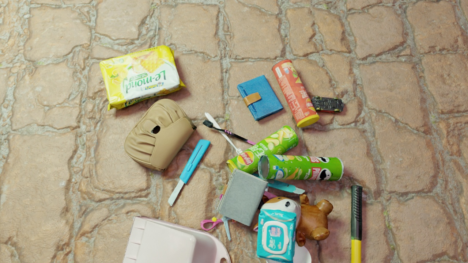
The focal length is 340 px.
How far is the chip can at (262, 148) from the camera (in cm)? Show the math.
Edges: (230, 172), (295, 132)
True size across the view ≈ 22.3 cm
Size in pixels = √((295 − 230)² + (172 − 132)²) = 76 px
Distance = focal length × true size ÷ size in pixels = 340 × 22.3 ÷ 76 = 99.8 cm
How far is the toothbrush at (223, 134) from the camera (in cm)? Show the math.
Edges: (205, 112), (240, 153)
True size across the view ≈ 16.6 cm
Size in pixels = √((240 − 205)² + (153 − 112)²) = 54 px
Distance = focal length × true size ÷ size in pixels = 340 × 16.6 ÷ 54 = 104.5 cm
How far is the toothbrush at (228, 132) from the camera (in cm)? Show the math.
Edges: (203, 121), (253, 145)
True size across the view ≈ 16.7 cm
Size in pixels = √((253 − 203)² + (145 − 121)²) = 55 px
Distance = focal length × true size ÷ size in pixels = 340 × 16.7 ÷ 55 = 103.2 cm
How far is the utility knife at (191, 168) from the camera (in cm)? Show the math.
Edges: (206, 139), (169, 204)
True size across the view ≈ 21.7 cm
Size in pixels = √((206 − 169)² + (204 − 139)²) = 75 px
Distance = focal length × true size ÷ size in pixels = 340 × 21.7 ÷ 75 = 98.4 cm
